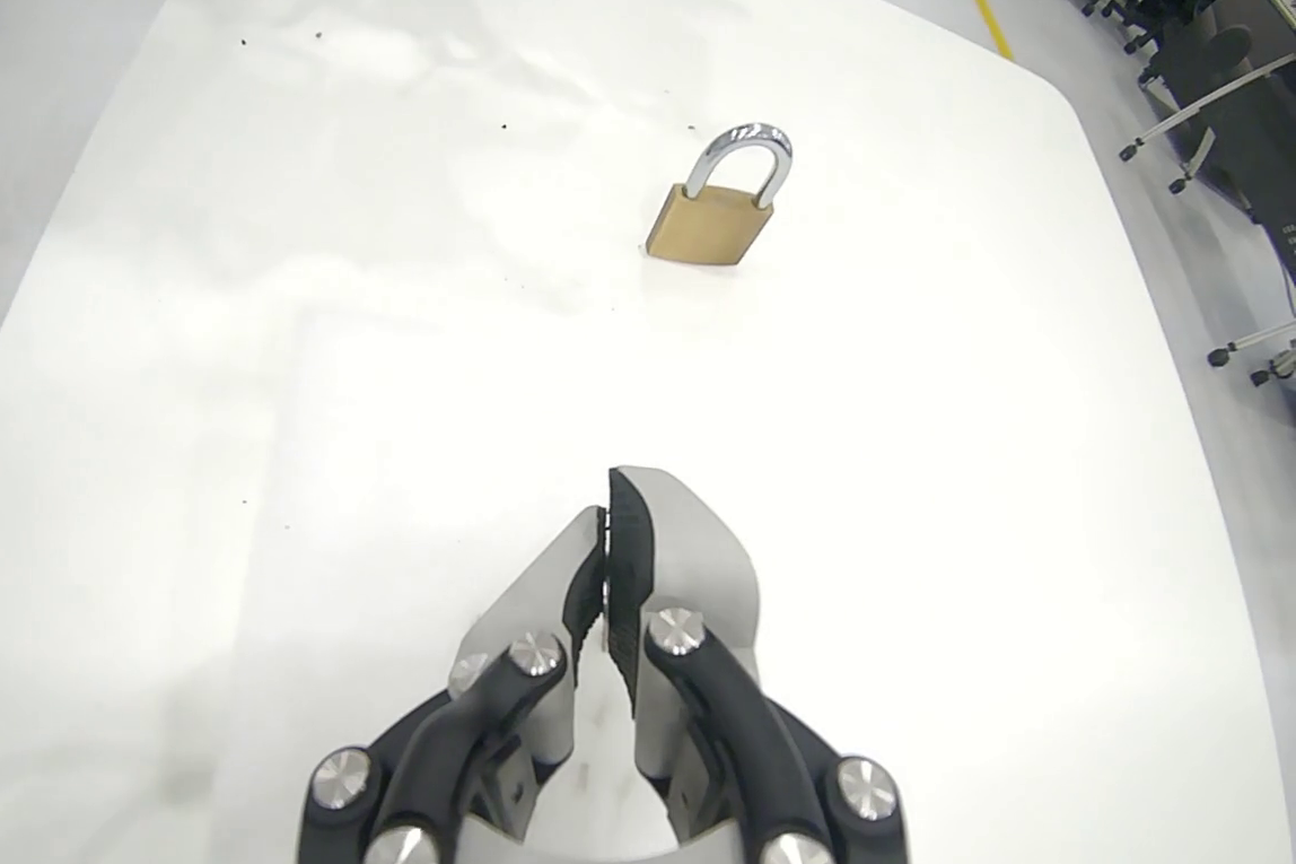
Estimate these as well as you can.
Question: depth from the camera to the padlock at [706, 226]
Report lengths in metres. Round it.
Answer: about 0.22 metres

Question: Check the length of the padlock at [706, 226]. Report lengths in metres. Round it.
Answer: about 0.06 metres

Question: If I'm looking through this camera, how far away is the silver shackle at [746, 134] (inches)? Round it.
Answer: about 7 inches

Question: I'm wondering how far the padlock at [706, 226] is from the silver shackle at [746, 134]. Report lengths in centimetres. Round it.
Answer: about 4 centimetres

